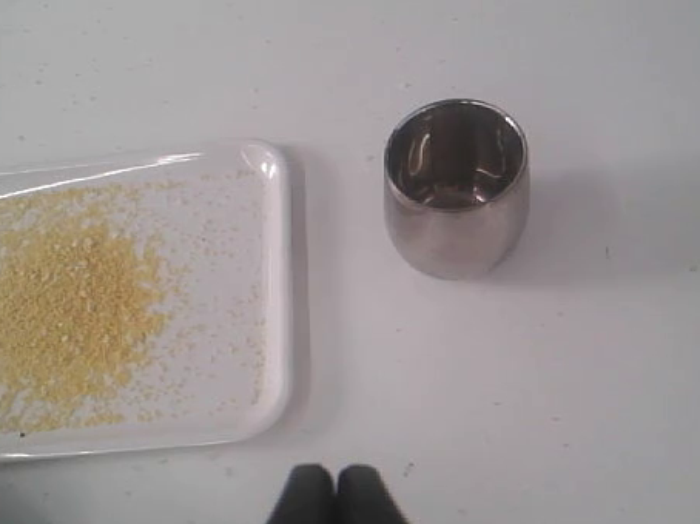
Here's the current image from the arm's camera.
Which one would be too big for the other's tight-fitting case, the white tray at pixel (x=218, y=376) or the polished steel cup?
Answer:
the white tray
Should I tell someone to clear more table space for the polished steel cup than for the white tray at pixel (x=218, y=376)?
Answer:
no
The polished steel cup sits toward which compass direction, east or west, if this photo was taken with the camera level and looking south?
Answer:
west
